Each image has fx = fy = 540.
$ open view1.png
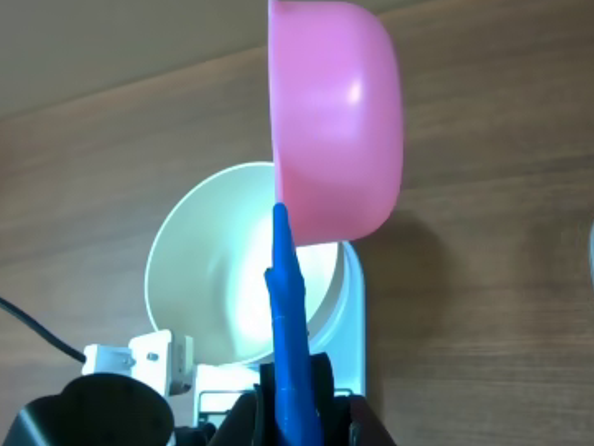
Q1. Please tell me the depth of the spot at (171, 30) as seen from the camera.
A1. 25.4 in

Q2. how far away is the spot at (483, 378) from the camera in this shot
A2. 15.7 in

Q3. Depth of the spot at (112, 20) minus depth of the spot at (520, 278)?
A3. 8.6 in

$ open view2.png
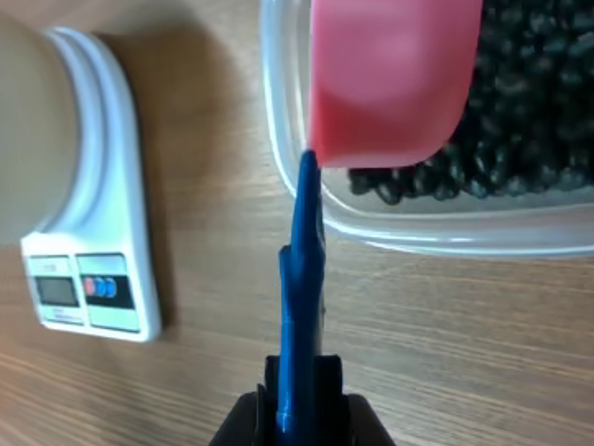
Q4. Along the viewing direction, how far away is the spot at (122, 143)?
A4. 13.4 in

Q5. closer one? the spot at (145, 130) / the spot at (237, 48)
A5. The spot at (237, 48)

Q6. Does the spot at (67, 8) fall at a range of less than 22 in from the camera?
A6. Yes

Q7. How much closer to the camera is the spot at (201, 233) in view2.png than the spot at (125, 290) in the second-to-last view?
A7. 9.8 in

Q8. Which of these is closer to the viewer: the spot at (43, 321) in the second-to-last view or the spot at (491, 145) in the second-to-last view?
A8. The spot at (491, 145) in the second-to-last view

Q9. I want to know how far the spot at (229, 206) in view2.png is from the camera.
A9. 12.3 in

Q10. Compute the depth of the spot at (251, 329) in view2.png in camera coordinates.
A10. 12.3 in

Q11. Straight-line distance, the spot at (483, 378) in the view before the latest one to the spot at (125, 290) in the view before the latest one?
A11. 14.8 in

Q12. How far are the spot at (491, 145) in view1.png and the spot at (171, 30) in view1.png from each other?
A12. 15.8 in

